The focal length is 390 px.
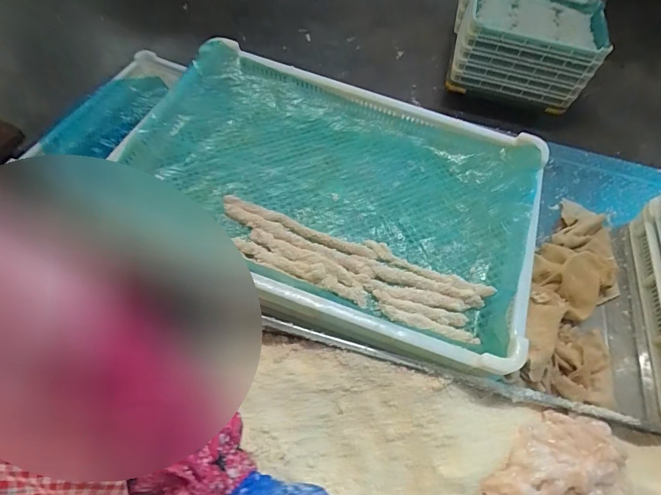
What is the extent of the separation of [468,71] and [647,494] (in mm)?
1727

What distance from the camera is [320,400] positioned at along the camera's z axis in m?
0.467

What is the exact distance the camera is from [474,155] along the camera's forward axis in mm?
636

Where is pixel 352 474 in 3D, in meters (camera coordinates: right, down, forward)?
(0.025, 0.253, 0.438)

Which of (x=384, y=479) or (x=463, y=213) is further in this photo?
(x=463, y=213)

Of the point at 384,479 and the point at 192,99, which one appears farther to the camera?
the point at 192,99

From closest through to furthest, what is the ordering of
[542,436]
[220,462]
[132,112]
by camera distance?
[220,462] → [542,436] → [132,112]

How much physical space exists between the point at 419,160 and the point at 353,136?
0.119 metres

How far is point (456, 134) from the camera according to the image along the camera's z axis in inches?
25.89

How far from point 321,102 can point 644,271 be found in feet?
2.018

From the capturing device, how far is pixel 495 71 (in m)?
1.721

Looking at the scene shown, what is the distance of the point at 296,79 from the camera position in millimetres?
691

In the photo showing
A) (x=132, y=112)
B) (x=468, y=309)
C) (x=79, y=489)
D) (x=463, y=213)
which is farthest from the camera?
(x=132, y=112)

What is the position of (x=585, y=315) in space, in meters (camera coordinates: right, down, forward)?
(0.380, 0.101, 0.562)

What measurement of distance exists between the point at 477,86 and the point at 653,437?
1.718 meters

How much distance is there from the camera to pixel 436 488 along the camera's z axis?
419 millimetres

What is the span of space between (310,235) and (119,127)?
1083 millimetres

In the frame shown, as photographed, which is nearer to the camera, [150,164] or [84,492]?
[84,492]

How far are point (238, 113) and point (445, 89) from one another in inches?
60.60

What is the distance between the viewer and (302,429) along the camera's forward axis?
17.98 inches

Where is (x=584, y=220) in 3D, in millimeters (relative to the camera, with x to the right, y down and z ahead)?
(441, -48, 655)

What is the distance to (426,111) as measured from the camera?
645 mm

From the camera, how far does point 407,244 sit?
0.561m
